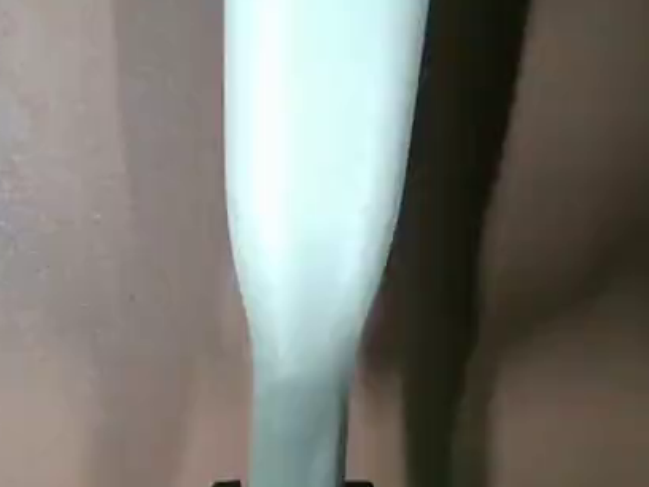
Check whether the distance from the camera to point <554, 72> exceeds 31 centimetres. no
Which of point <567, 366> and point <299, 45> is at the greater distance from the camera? point <567, 366>
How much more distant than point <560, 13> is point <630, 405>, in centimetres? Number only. 3.6
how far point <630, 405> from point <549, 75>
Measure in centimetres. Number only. 11.4
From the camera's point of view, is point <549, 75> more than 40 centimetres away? no
